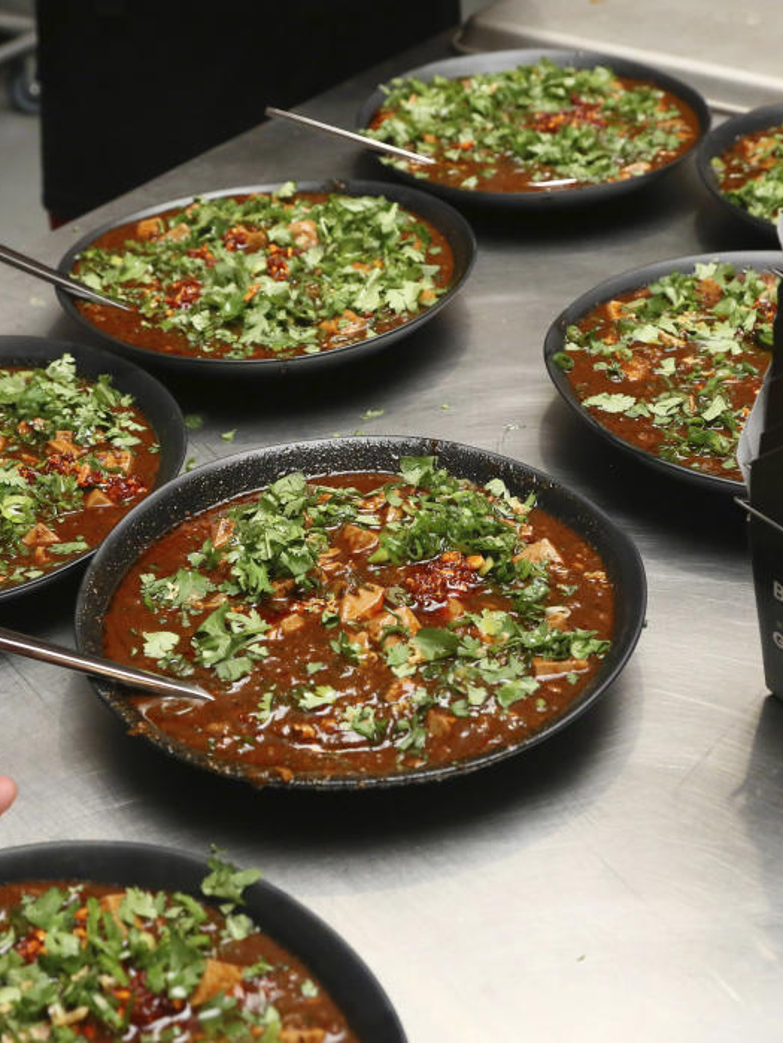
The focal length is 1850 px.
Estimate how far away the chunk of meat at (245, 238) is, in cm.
108.8
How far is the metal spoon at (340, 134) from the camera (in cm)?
116.4
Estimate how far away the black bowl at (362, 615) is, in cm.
83.0
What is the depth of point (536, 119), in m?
1.216
